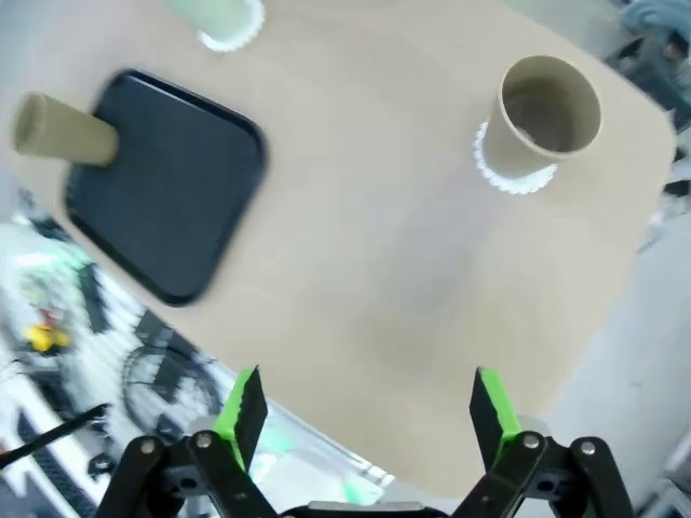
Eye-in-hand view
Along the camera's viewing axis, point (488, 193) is 40.6 cm out.
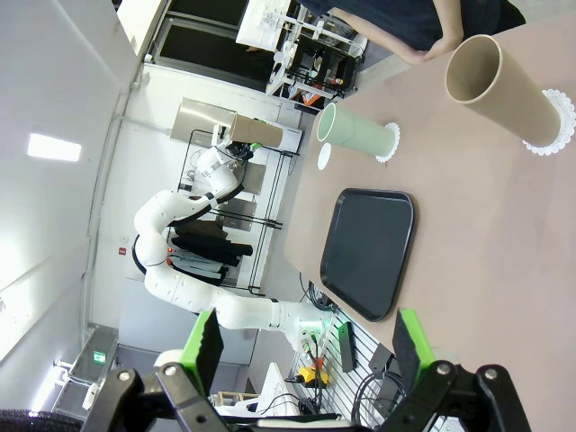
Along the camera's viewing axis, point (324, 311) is 109.9 cm out.
